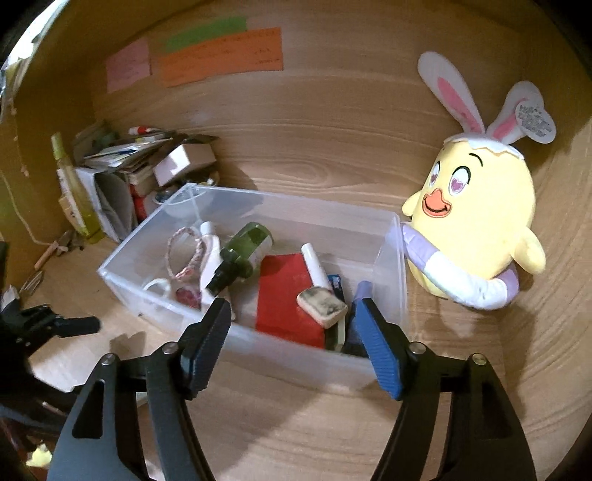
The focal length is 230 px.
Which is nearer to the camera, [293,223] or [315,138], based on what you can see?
[293,223]

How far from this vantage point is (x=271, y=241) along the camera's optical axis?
0.845 ft

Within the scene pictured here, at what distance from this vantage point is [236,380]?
6.63 inches

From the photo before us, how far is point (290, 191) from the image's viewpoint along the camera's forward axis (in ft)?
1.14

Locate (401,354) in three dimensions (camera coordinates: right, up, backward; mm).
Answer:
(39, -39, -69)

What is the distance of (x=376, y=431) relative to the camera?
129mm

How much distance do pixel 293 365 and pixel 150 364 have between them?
10.9 cm

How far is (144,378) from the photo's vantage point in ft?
0.19

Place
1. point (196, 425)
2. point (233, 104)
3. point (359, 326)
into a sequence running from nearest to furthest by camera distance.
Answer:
point (359, 326), point (196, 425), point (233, 104)

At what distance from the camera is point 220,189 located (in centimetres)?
25.7

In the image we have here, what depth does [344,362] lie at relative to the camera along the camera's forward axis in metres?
0.11

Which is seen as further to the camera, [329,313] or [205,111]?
[205,111]

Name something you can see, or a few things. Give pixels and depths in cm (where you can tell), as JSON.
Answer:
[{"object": "smudged eraser", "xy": [322, 305], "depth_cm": 18.0}, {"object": "clear plastic bin", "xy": [389, 241]}, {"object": "red booklet", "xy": [287, 296], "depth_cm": 21.2}]

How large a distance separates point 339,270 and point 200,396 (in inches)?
7.78

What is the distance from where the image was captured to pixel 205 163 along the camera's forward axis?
31.2 cm

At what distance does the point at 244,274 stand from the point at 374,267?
0.489ft

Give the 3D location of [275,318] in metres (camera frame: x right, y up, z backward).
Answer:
(-0.014, -0.063, -0.191)

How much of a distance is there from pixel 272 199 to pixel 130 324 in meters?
0.22
